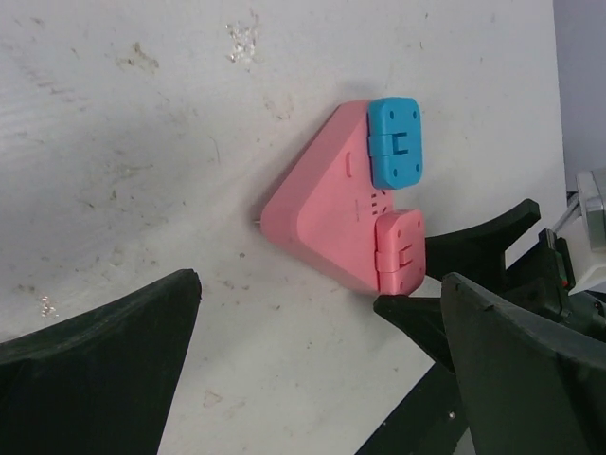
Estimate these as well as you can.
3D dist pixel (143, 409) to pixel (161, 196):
0.147 m
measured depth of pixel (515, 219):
0.303 m
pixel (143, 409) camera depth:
0.111 m
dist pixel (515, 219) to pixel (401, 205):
0.102 m
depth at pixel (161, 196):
0.238 m
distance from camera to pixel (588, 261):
0.248 m
